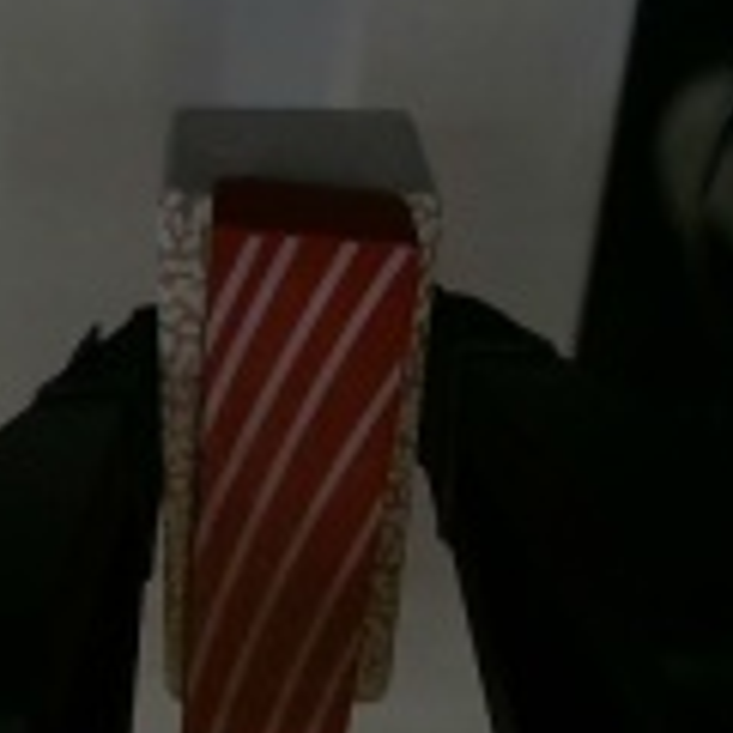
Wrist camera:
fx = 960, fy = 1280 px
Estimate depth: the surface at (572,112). 23.2 centimeters
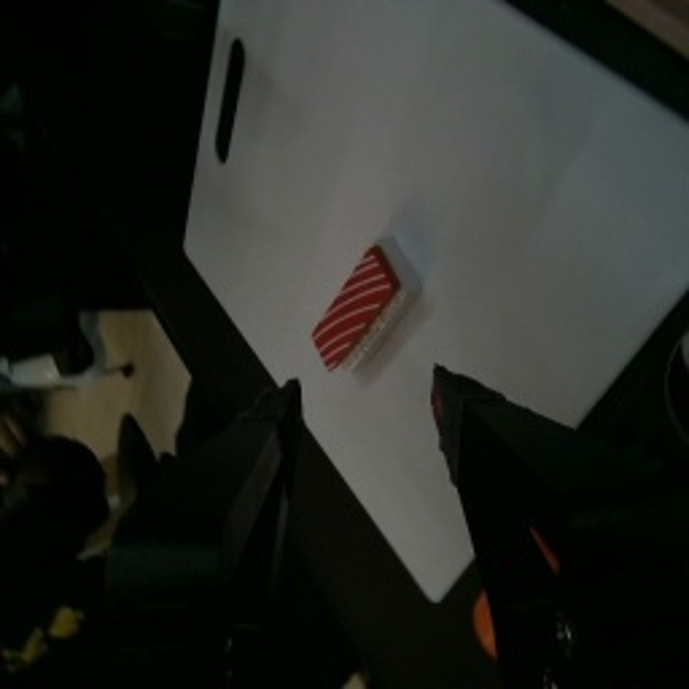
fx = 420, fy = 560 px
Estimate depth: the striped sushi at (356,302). 29.3 centimeters
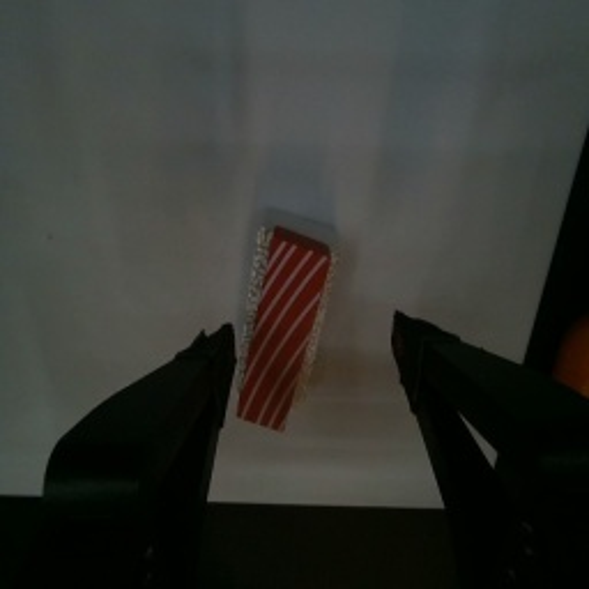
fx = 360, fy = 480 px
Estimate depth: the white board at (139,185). 18.7 centimeters
